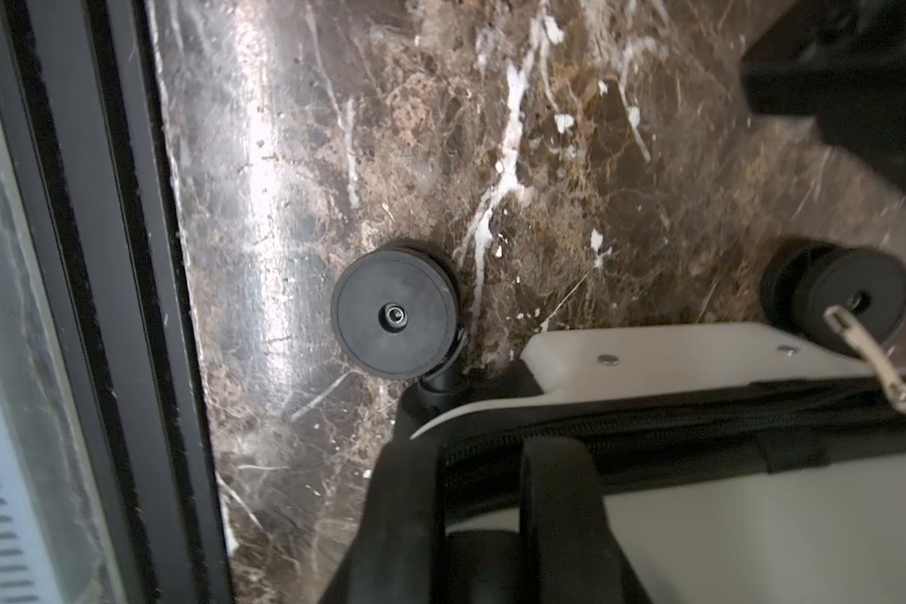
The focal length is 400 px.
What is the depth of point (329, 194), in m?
0.200
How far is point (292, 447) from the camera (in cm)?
23.7
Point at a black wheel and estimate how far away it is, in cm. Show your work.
Location: (394, 310)
Endpoints: (331, 309), (458, 309)
Span in pixels = 458 - 331 = 127 px
True span ≈ 6.1 cm
Distance = focal length · true span / span in pixels = 400 · 6.1 / 127 = 19.2 cm
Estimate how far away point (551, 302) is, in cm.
23.6
